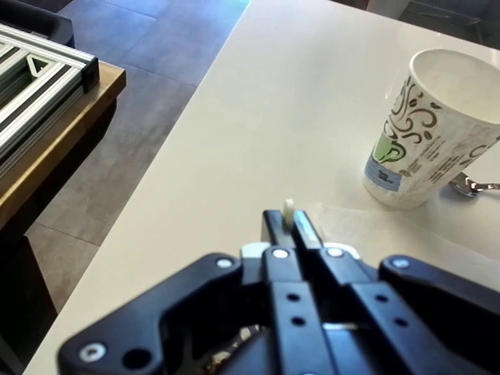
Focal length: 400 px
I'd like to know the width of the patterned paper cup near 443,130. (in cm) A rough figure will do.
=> 8
